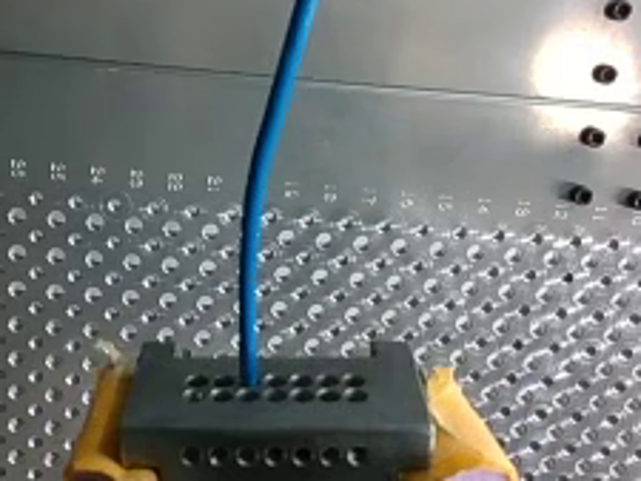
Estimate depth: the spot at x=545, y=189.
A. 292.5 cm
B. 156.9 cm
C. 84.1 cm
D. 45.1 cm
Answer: D
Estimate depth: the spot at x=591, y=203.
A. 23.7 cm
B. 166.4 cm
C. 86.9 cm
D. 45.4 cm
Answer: D
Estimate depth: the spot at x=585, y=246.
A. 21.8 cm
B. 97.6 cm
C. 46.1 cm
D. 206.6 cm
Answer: C
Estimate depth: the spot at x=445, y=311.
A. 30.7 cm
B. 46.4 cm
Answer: B
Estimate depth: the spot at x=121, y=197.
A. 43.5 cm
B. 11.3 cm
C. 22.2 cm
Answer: A
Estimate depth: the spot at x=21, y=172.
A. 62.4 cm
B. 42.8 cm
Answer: B
